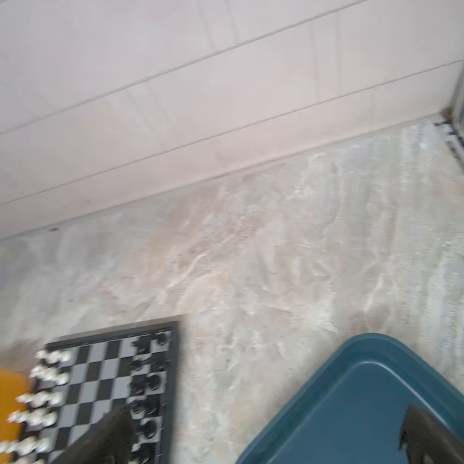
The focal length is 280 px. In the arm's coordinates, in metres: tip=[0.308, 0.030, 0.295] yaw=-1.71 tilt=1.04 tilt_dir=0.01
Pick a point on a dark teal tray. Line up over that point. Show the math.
Dark teal tray: at (328, 445)
Where the gripper would land: (323, 441)
Offset right in the picture ≈ 0.005 m
Offset up in the picture ≈ -0.003 m
Picture right, in the arm's axes = (cos(yaw), sin(yaw)) = (cos(-1.71), sin(-1.71)) = (-0.139, -0.990)
Picture up, in the arm's axes = (-sin(yaw), cos(yaw)) = (0.990, -0.139)
Move = offset right * picture right + offset up * picture up = 0.005 * (-0.139, -0.990) + (-0.003) * (0.990, -0.139) = (-0.004, -0.005) m
New position = tip + move = (0.308, 0.030) + (-0.004, -0.005) = (0.304, 0.025) m
Length of the move = sqrt((-0.004)^2 + (-0.005)^2) = 0.006 m
Lined up already (within 0.02 m)? 0.006 < 0.02, so yes
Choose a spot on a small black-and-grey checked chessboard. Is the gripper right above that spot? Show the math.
Small black-and-grey checked chessboard: at (98, 390)
Where the gripper would land: (323, 441)
Offset right in the picture ≈ -0.320 m
Offset up in the picture ≈ 0.066 m
Picture right, in the arm's axes = (cos(yaw), sin(yaw)) = (cos(-1.71), sin(-1.71)) = (-0.139, -0.990)
Picture up, in the arm's axes = (-sin(yaw), cos(yaw)) = (0.990, -0.139)
Move = offset right * picture right + offset up * picture up = -0.320 * (-0.139, -0.990) + 0.066 * (0.990, -0.139) = (0.110, 0.308) m
New position = tip + move = (0.308, 0.030) + (0.110, 0.308) = (0.418, 0.338) m
Length of the move = sqrt(0.110^2 + 0.308^2) = 0.327 m
Lined up (within 0.02 m)? 0.327 >= 0.02, so no
